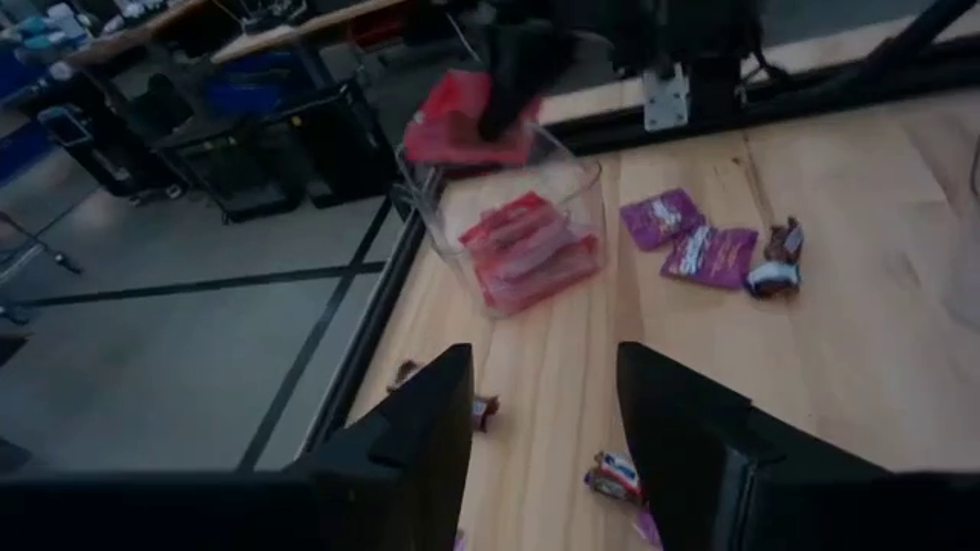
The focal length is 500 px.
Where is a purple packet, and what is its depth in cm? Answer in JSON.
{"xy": [665, 215], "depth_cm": 51.0}
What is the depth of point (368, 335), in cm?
52.5
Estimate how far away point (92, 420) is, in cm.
199.4
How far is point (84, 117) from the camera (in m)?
3.08
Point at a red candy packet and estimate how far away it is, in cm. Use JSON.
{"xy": [444, 143], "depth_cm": 34.1}
